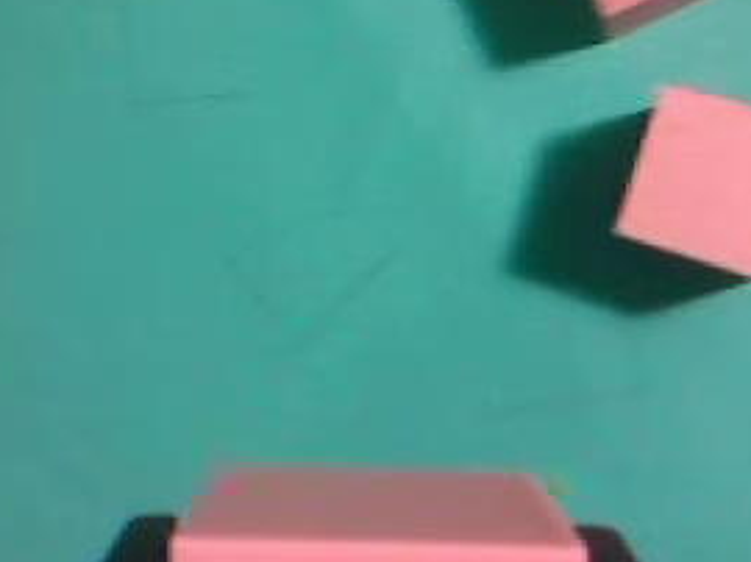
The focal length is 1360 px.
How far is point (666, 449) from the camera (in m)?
0.285
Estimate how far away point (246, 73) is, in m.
0.303
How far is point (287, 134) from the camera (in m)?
0.301
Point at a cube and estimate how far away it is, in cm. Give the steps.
Location: (724, 168)
Edge pixels: (695, 259), (747, 103)
Size in the image = √((747 − 695)² + (259 − 103)²) = 164 px
True size ≈ 3.0 cm
Depth = focal length × true size ÷ size in the image = 1360 × 3.0 ÷ 164 = 24.9 cm
